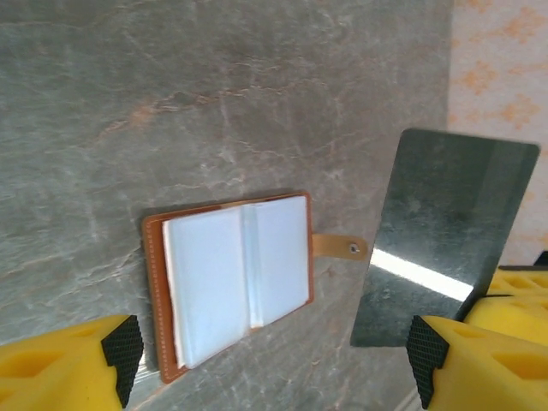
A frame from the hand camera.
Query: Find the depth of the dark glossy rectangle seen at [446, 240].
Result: Roughly 12.1 cm
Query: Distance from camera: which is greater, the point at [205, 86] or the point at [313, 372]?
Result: The point at [313, 372]
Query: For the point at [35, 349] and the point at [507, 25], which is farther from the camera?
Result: The point at [507, 25]
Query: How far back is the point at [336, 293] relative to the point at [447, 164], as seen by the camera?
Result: Roughly 24.5 cm
